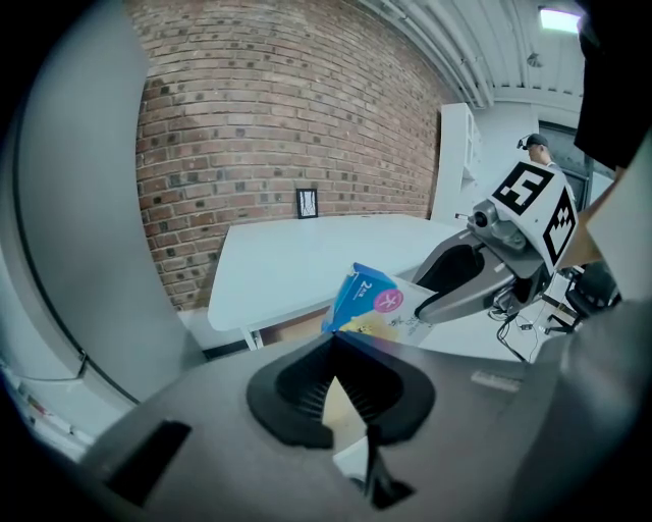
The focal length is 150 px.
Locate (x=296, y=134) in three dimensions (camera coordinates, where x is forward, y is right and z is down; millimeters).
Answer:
(609, -157, -599)

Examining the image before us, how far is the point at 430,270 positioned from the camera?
0.563 feet

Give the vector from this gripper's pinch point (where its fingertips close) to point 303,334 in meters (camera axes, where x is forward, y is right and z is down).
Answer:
(0.299, -0.084, 0.162)

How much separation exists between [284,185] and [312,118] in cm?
37.3

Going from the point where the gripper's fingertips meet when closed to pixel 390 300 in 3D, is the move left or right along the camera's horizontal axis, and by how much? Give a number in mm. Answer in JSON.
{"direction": "right", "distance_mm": 51}

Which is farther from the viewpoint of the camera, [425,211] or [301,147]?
[425,211]

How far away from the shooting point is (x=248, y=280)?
0.252 meters

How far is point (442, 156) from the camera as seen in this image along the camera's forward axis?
1.142 meters

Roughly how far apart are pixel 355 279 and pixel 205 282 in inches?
32.70

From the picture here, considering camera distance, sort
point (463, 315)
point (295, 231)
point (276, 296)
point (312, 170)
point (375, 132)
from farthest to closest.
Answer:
point (375, 132) → point (312, 170) → point (295, 231) → point (276, 296) → point (463, 315)

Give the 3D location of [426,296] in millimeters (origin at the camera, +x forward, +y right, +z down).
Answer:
(145, 102, 39)

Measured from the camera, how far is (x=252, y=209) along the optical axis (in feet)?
2.138

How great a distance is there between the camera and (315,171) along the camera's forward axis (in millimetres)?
734

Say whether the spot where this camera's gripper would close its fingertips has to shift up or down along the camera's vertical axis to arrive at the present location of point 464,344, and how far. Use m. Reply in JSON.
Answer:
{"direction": "down", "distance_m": 0.166}

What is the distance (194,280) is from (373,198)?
46.23 inches

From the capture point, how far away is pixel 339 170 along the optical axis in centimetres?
80.3

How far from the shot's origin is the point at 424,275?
0.568 ft

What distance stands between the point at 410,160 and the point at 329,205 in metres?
0.859

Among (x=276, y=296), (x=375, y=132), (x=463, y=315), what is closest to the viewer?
(x=463, y=315)

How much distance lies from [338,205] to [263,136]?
537 millimetres

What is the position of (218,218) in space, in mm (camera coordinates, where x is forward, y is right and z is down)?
(586, -494, -180)

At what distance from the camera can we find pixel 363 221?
777 millimetres

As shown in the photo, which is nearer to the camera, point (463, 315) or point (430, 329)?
point (463, 315)

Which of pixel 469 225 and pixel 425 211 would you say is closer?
pixel 469 225

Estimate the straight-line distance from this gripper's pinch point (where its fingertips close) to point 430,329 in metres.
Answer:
0.132

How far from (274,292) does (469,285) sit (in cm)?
24.5

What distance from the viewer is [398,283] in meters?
0.138
